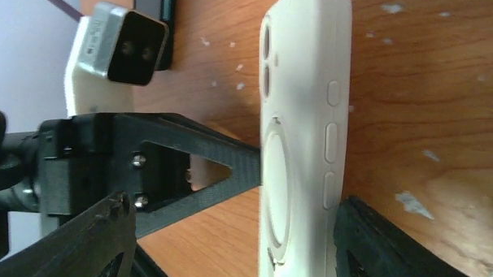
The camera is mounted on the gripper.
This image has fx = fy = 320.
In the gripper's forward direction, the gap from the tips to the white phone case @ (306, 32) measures 2.1 centimetres.
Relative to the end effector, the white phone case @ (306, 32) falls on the right.
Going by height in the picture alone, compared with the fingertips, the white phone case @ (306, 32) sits higher.
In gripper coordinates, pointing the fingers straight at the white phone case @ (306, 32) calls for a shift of 1.9 centimetres right and 4.7 centimetres up.
